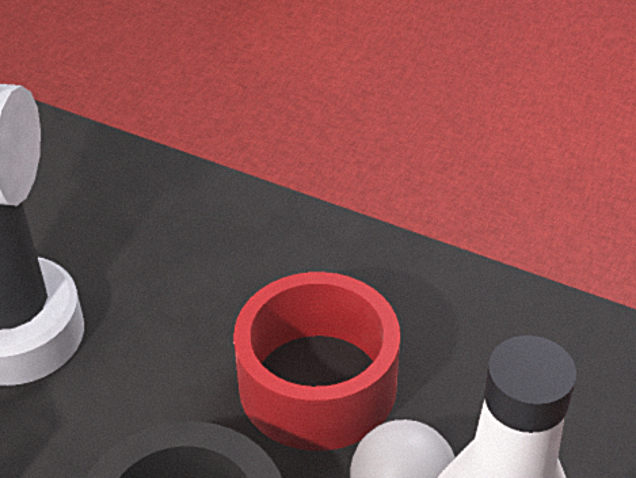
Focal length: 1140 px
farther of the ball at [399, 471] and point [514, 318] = point [514, 318]
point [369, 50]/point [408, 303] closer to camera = point [408, 303]
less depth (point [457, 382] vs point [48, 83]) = point [457, 382]
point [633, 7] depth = 204.4 centimeters
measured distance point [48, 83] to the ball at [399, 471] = 147.5 centimeters
